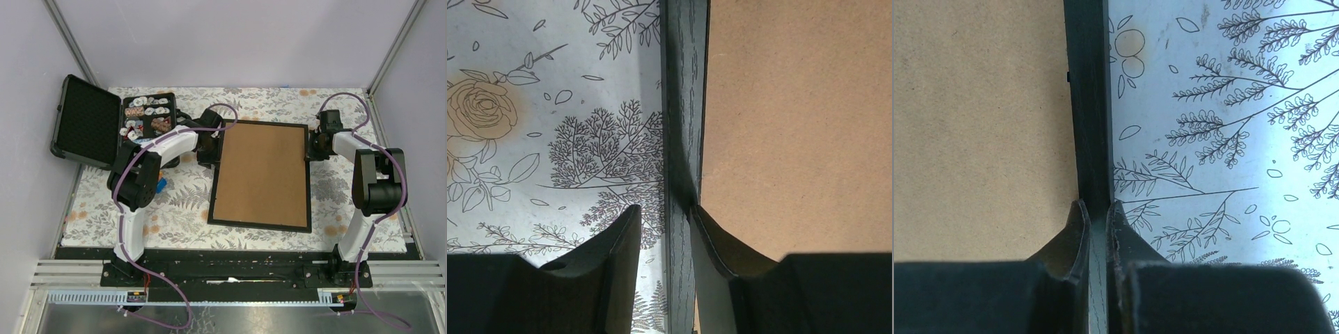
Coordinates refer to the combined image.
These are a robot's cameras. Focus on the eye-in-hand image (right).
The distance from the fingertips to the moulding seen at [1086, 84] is 0.06 m.
